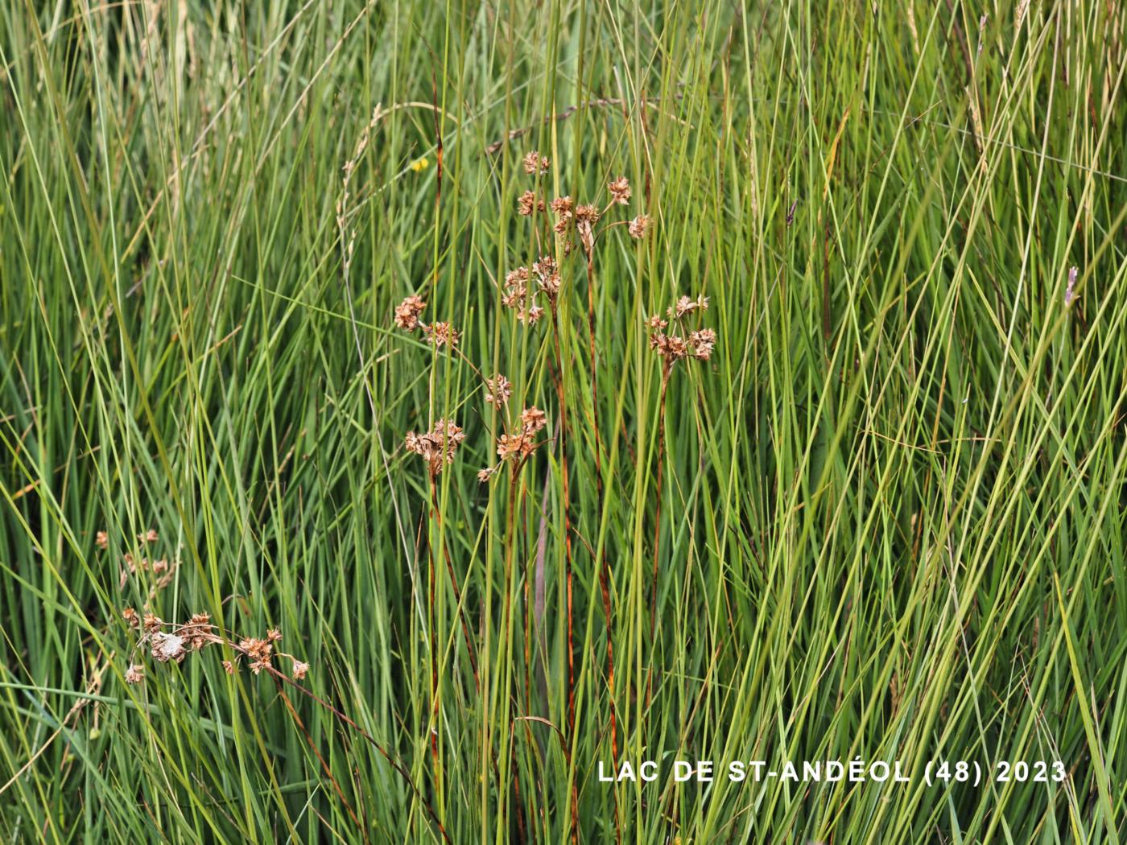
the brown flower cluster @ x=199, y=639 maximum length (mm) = 91
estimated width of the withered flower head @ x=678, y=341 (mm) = 34
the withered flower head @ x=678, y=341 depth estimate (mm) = 754
